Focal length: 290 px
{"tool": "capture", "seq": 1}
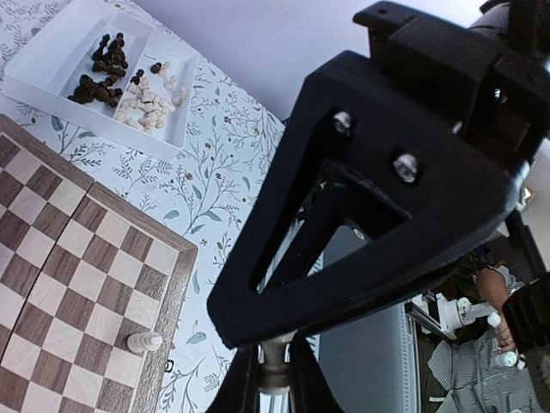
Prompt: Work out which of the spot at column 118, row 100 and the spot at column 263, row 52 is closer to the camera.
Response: spot at column 118, row 100

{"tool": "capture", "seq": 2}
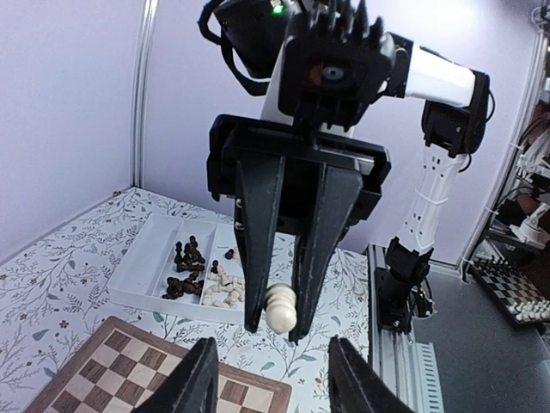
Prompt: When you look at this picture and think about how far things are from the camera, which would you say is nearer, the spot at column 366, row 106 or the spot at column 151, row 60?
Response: spot at column 366, row 106

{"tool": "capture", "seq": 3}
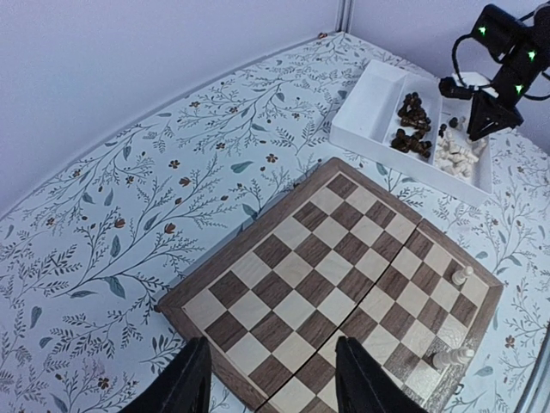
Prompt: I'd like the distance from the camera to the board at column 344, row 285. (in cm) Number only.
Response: 28.3

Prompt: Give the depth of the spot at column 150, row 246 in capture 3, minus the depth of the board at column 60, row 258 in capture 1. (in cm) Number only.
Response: 11.9

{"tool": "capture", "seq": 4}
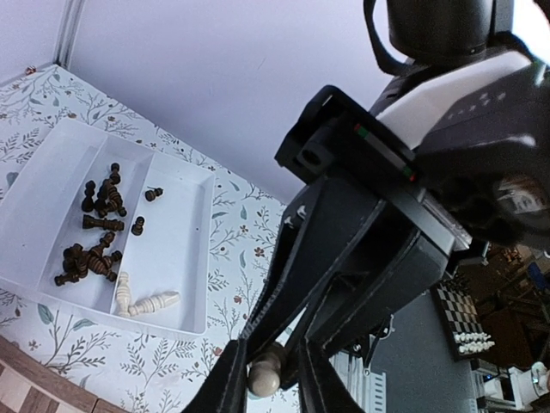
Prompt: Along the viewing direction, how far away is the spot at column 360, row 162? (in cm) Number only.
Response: 9.7

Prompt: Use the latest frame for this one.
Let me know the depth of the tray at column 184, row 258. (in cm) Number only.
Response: 37.1

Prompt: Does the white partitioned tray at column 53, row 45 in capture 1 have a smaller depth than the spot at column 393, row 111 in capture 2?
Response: yes

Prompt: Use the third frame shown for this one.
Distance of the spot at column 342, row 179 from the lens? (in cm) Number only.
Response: 36.2

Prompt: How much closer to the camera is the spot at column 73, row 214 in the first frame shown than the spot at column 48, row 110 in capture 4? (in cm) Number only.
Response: 14.1

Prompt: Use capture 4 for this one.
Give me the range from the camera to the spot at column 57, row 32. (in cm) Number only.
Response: 43.4

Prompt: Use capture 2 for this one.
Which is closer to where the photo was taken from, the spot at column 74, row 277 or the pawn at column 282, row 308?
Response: pawn at column 282, row 308

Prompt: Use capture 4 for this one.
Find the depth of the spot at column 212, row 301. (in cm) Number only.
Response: 35.4

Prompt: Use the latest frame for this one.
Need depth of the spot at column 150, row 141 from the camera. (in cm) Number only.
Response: 47.9

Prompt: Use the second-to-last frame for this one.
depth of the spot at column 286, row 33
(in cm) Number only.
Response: 62.7

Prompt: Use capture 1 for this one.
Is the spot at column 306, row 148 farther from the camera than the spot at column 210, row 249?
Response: no

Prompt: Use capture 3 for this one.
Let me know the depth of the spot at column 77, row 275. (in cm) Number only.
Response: 30.4

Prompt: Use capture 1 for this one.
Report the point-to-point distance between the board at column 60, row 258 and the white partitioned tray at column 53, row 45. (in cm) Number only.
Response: 33.0

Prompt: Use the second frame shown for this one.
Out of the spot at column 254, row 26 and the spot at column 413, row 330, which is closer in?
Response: spot at column 254, row 26

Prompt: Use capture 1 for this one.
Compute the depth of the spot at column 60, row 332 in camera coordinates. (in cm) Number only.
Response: 18.5

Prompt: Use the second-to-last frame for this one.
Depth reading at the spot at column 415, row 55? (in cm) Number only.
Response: 63.9

